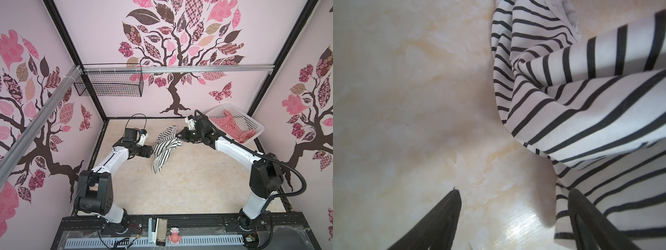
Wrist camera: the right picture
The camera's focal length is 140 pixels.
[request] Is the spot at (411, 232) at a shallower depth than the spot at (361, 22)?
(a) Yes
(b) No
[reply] (a)
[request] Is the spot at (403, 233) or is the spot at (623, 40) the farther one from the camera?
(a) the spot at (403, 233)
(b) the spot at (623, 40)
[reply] (a)
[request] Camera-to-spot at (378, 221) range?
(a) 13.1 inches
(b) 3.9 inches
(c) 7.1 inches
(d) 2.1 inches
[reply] (c)
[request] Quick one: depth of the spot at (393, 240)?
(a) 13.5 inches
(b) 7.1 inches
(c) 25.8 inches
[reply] (b)
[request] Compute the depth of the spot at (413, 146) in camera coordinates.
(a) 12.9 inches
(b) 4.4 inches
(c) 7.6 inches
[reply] (c)
